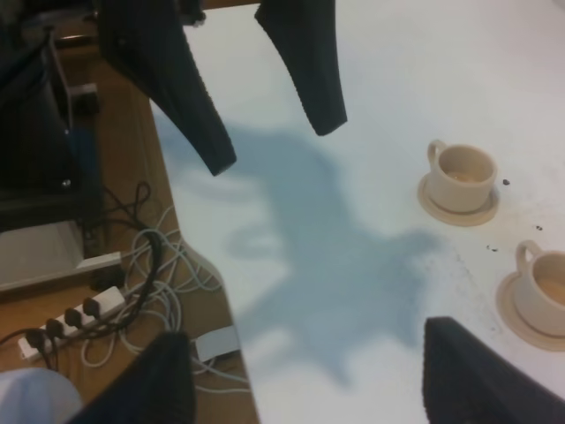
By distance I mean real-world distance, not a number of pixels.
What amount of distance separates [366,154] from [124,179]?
1.179 metres

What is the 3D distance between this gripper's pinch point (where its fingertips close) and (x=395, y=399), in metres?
0.292

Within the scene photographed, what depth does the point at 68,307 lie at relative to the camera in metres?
1.331

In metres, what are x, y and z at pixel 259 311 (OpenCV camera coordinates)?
(-0.020, 0.079, 0.432)

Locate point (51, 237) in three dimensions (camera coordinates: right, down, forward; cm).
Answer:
(-52.9, 5.4, 123.1)

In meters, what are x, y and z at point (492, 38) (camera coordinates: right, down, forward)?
(0.275, -0.231, 0.719)

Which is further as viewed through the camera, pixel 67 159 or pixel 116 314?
pixel 116 314

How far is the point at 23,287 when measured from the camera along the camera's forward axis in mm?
1371

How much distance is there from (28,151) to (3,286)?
1.469ft

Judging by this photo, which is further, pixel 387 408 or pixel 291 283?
pixel 291 283

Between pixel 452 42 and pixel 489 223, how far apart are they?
1.044 feet

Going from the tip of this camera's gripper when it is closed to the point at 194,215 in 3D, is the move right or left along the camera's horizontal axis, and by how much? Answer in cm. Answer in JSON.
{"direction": "left", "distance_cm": 8.6}

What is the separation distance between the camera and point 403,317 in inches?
16.83

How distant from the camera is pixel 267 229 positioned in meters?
0.490

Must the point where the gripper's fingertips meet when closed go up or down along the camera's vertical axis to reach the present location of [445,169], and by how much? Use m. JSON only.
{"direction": "up", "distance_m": 0.071}

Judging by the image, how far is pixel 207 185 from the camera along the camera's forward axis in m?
0.528

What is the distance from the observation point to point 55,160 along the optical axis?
104.9cm

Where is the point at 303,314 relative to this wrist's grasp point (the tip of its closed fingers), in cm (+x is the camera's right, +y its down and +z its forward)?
(1.2, 5.1, 31.0)

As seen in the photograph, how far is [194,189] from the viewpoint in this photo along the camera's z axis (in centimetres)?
52.4

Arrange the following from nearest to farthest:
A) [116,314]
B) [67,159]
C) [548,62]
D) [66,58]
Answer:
1. [548,62]
2. [67,159]
3. [116,314]
4. [66,58]

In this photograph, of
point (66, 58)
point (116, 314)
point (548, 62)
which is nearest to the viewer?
point (548, 62)

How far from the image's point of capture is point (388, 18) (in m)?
0.752

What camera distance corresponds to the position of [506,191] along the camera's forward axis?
1.720ft

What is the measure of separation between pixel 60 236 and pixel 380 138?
2.985 feet

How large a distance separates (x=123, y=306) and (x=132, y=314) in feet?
0.143

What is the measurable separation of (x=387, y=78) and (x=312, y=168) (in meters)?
0.187

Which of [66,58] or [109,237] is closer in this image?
[109,237]
